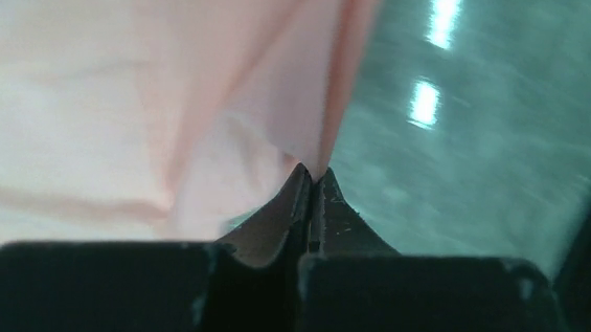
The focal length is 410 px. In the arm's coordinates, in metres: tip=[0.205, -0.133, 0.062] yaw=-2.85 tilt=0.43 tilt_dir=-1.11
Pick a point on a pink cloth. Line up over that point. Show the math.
Pink cloth: pixel (186, 13)
Spot straight below the gripper: (331, 111)
Error right in the image ≈ -0.064 m
Error up in the image ≈ 0.046 m
Image right, in the arm's axes = (cos(yaw), sin(yaw)) = (cos(-2.85), sin(-2.85)) = (-0.958, -0.287)
Image up, in the arm's axes = (-sin(yaw), cos(yaw)) = (0.287, -0.958)
Move = error right × image right + error up × image up = -0.064 × (-0.958, -0.287) + 0.046 × (0.287, -0.958) = (0.075, -0.026) m
Goal = tip + move = (0.205, -0.133) + (0.075, -0.026) = (0.280, -0.159) m
Length of the move = √(0.075² + (-0.026)²) = 0.079 m
Lined up to begin with (within 0.02 m)? 0.079 ≥ 0.02, so no
